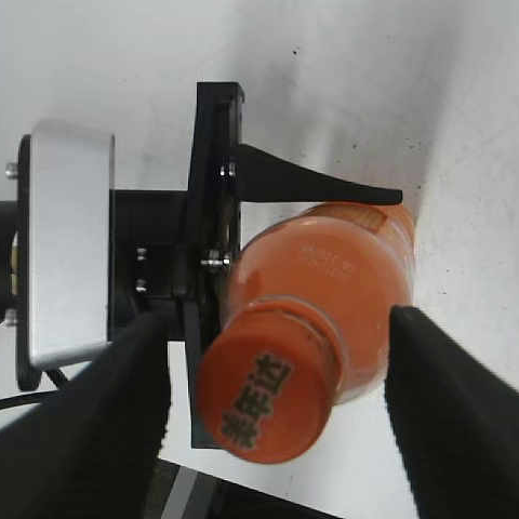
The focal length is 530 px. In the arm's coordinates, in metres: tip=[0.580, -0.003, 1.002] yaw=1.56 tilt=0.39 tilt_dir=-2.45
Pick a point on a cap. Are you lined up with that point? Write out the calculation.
Cap: pixel (269, 395)
Spot straight below the gripper: (279, 351)
Offset right in the picture ≈ 0.002 m
Offset up in the picture ≈ -0.002 m
Picture right, in the arm's axes = (cos(yaw), sin(yaw)) = (cos(1.56), sin(1.56)) = (0.011, 1.000)
Picture up, in the arm's axes = (-sin(yaw), cos(yaw)) = (-1.000, 0.011)
Move = offset right * picture right + offset up * picture up = 0.002 * (0.011, 1.000) + (-0.002) * (-1.000, 0.011) = (0.002, 0.002) m
Target = tip + move = (0.580, -0.003) + (0.002, 0.002) = (0.582, -0.001) m
Distance to move = sqrt(0.002^2 + 0.002^2) = 0.003 m
Lined up (within 0.02 m)? 0.003 < 0.02, so yes
